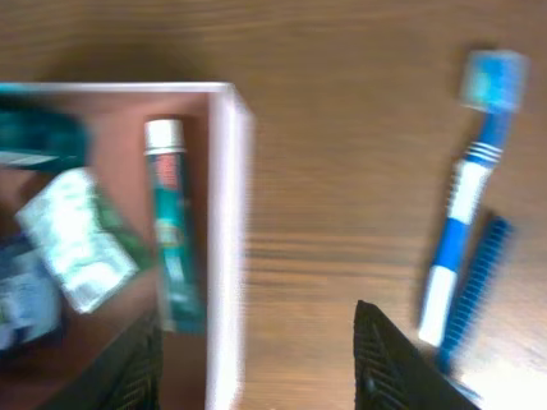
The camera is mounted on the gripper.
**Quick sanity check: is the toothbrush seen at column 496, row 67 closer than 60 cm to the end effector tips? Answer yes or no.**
Yes

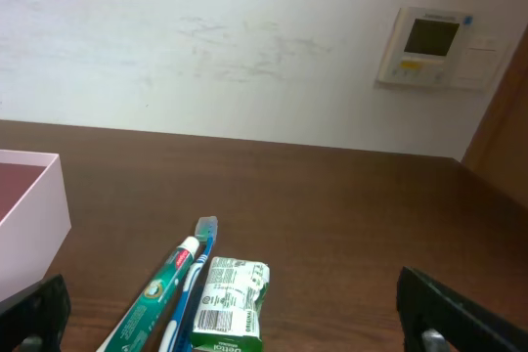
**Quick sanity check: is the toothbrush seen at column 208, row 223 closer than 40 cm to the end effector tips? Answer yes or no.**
Yes

